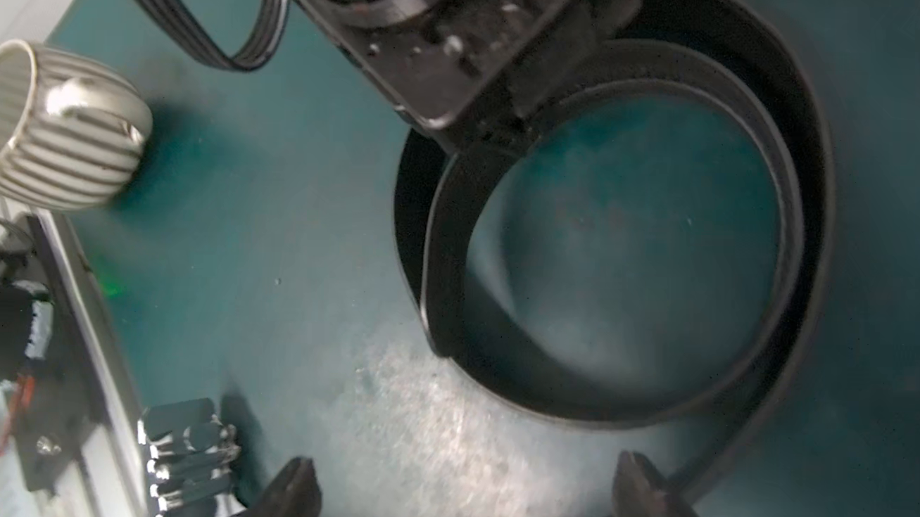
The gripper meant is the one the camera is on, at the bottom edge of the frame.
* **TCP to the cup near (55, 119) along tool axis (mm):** 226
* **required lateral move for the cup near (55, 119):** left
